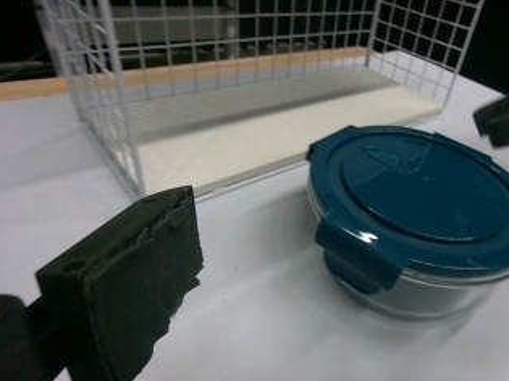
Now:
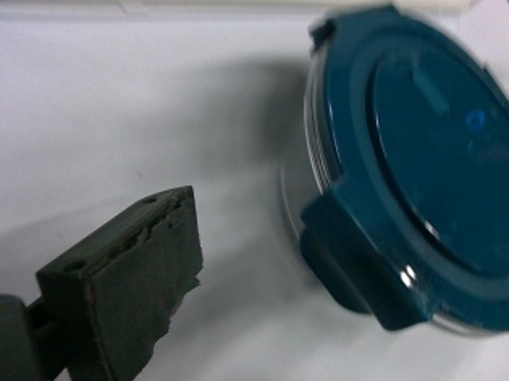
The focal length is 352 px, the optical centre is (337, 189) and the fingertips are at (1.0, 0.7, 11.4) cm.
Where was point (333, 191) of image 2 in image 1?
[325, 218]
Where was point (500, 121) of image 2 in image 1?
[452, 157]
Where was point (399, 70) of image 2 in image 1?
[361, 153]
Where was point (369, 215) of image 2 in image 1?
[350, 223]
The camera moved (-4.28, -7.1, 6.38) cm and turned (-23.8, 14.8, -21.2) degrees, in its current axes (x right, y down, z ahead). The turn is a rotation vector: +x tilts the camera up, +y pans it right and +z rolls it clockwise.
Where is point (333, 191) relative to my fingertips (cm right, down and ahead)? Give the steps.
Same point in image 1: (325, 218)
Lens distortion: small
Corrected for the turn = (325, 218) rotated by (23.8, -14.8, 21.2) degrees = (247, 42)
Parallax in y = 42 - 191 = -149 px
Pixels from centre = 42 - 189 = -147 px
Depth = (focal length × move down - pixels from centre × move ahead) / parallax = (352 × (-7.1) - (-147) × 6.38) / (-149) = (-2499.2 - (-937.86)) / (-149) = -1561.34 / (-149) = 10.5 cm
Right of the camera = (x - centre x) × depth / focal length = (333 - 337) × 10.5 / 352 = -0.1 cm
Down from the camera = (y - centre y) × depth / focal length = (191 - 189) × 10.5 / 352 = 0.1 cm
From the fingertips = (right, down, depth) - fingertips = (-0.1, 0.1, 10.5) - (1.0, 0.7, 11.4) = (-1.1, -0.6, -0.9) cm
Between the fingers? yes
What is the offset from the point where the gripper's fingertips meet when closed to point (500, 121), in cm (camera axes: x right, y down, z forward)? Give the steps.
Same point in image 1: (452, 157)
Lens distortion: small
Corrected for the turn = (452, 157) rotated by (23.8, -14.8, 21.2) degrees = (397, 36)
Parallax in x = 397 - 500 = -103 px
Pixels from centre = 397 - 337 = 60 px
Depth = (focal length × move right - pixels from centre × move ahead) / parallax = (352 × (-4.28) - 60 × 6.38) / (-103) = (-1506.56 - 382.8) / (-103) = -1889.36 / (-103) = 18.3 cm
Right of the camera = (x - centre x) × depth / focal length = (500 - 337) × 18.3 / 352 = 8.5 cm
Down from the camera = (y - centre y) × depth / focal length = (121 - 189) × 18.3 / 352 = -3.5 cm
From the fingertips = (right, down, depth) - fingertips = (8.5, -3.5, 18.3) - (1.0, 0.7, 11.4) = (7.5, -4.2, 6.9) cm
Between the fingers? no
